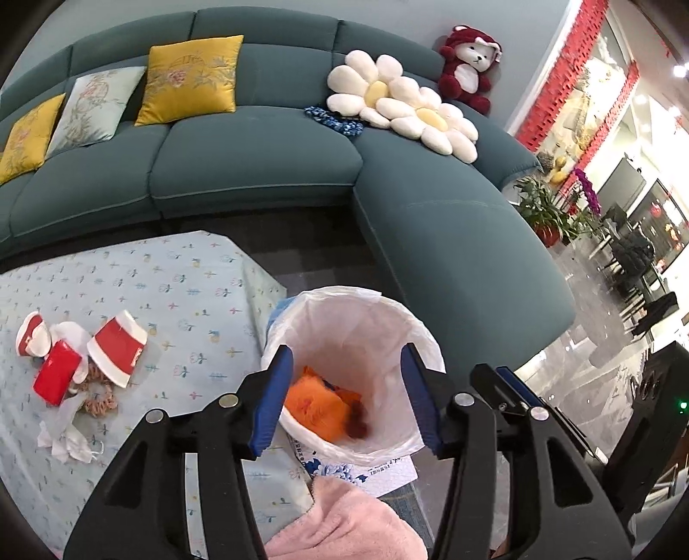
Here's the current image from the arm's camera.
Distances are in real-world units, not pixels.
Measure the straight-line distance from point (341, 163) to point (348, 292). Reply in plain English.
The straight-line distance between point (341, 163) and point (348, 292) is 589 millimetres.
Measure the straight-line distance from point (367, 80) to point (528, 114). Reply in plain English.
The straight-line distance between point (367, 80) and point (528, 114) is 1033 millimetres.
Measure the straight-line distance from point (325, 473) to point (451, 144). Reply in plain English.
The straight-line distance between point (325, 473) and point (451, 144) is 1269 millimetres.
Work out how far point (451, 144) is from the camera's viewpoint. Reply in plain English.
From the viewpoint of this photo, point (451, 144) is 1016 millimetres away.
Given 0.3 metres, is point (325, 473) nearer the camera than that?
No.
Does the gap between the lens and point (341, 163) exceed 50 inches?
No.
